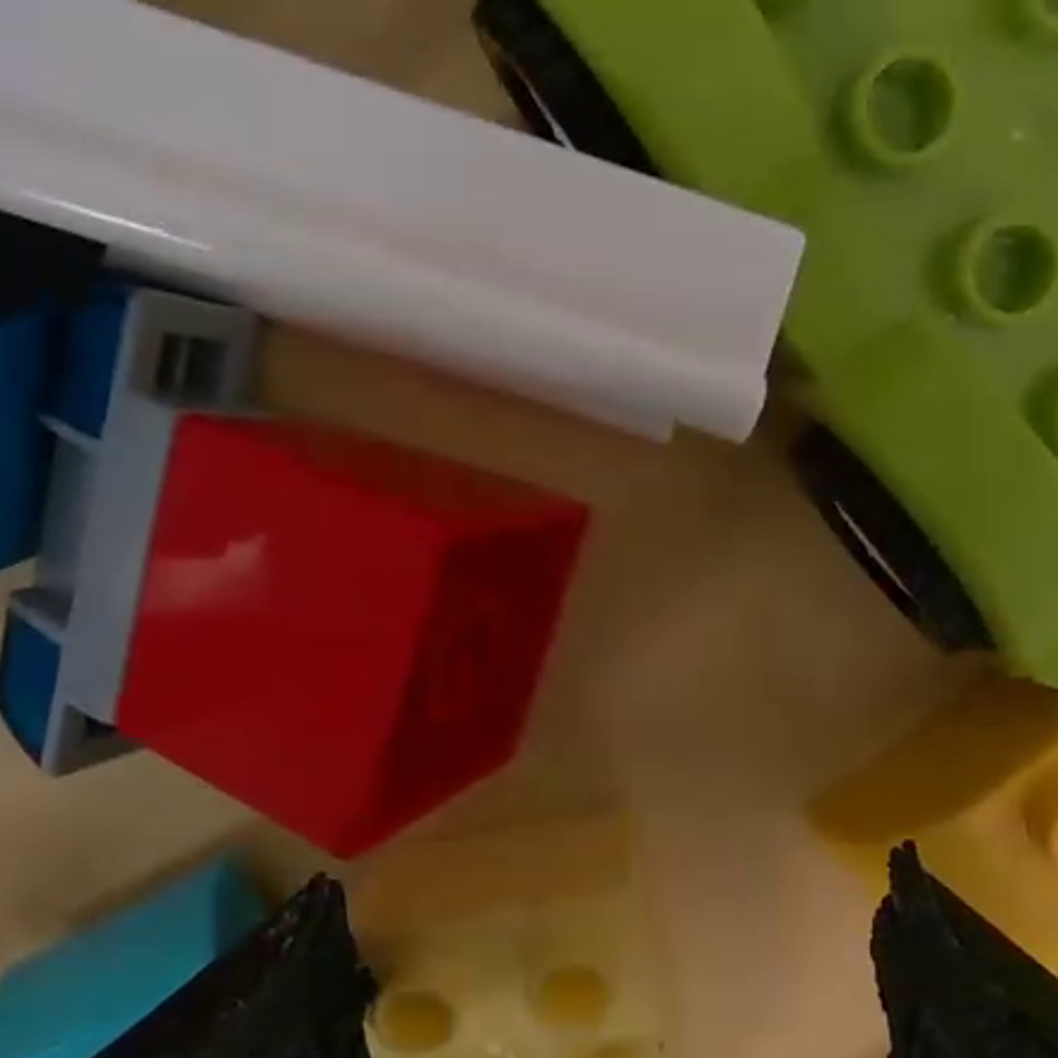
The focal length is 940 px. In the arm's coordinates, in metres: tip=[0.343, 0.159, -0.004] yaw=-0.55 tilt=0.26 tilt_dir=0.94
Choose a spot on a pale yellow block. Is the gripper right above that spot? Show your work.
Pale yellow block: at (507, 1027)
Spot straight below the gripper: (603, 914)
Gap right in the picture ~ -0.010 m
Gap up in the picture ~ -0.012 m
Picture right, in the arm's axes = (cos(yaw), sin(yaw)) = (cos(-0.55), sin(-0.55)) = (0.853, -0.523)
Picture up, in the arm's axes = (-sin(yaw), cos(yaw)) = (0.523, 0.853)
Move = gap right * picture right + gap up * picture up = -0.010 * (0.853, -0.523) + (-0.012) * (0.523, 0.853) = (-0.015, -0.005) m
Target = tip + move = (0.343, 0.159) + (-0.015, -0.005) = (0.328, 0.154) m
Distance to move = sqrt((-0.015)**2 + (-0.005)**2) = 0.016 m
Lined up (within 0.02 m)? 0.016 < 0.02, so yes
